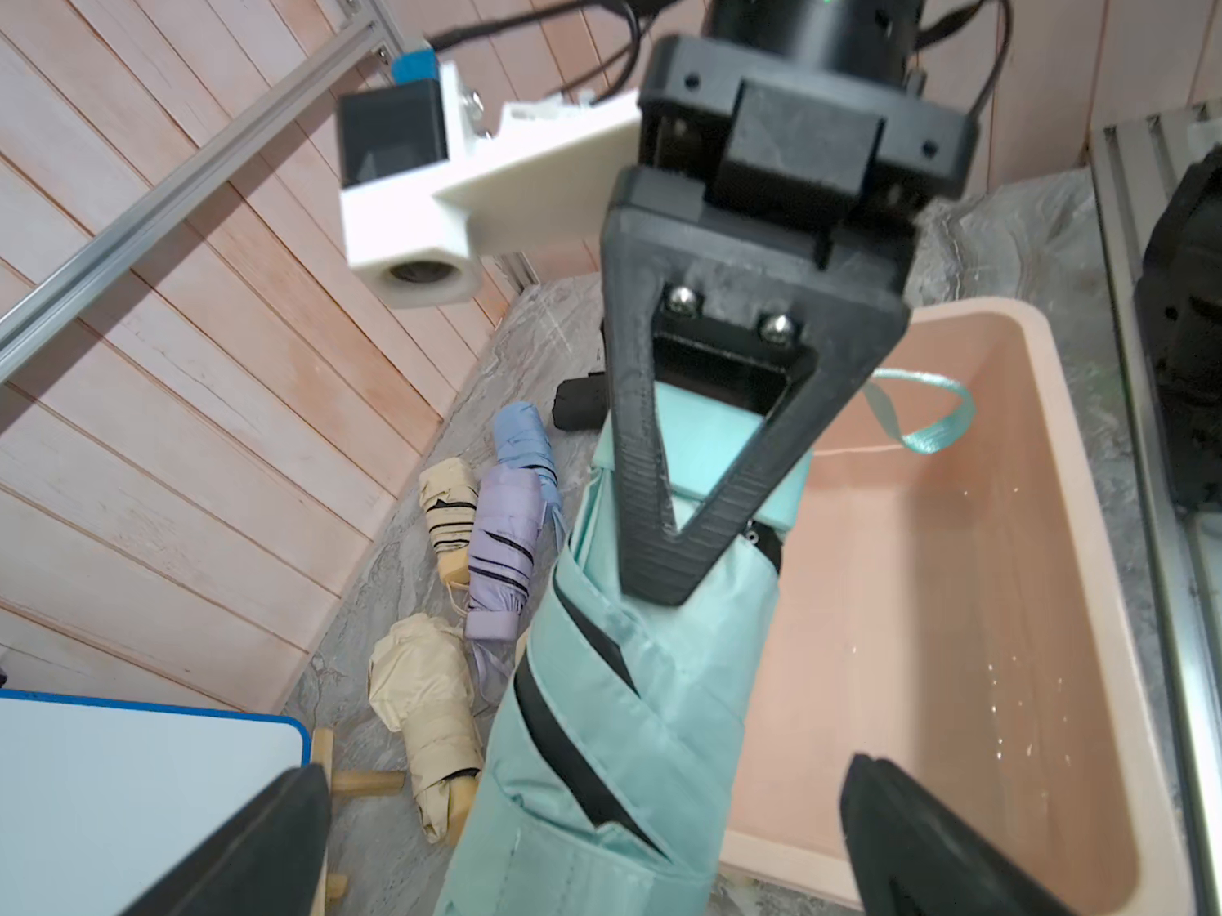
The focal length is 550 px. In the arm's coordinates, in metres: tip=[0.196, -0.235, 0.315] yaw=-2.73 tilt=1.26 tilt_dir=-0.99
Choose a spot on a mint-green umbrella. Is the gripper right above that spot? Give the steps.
Mint-green umbrella: pixel (631, 736)
Where the gripper would land: (675, 836)
Gap right in the picture: about -0.003 m
Gap up in the picture: about 0.016 m
Picture right, in the arm's axes = (cos(yaw), sin(yaw)) = (cos(-2.73), sin(-2.73)) = (-0.916, -0.400)
Picture up, in the arm's axes = (-sin(yaw), cos(yaw)) = (0.400, -0.916)
Move = gap right * picture right + gap up * picture up = -0.003 * (-0.916, -0.400) + 0.016 * (0.400, -0.916) = (0.009, -0.013) m
Goal = tip + move = (0.196, -0.235) + (0.009, -0.013) = (0.205, -0.248) m
Distance to move = sqrt(0.009^2 + (-0.013)^2) = 0.016 m
Lined up (within 0.02 m)? 0.016 < 0.02, so yes
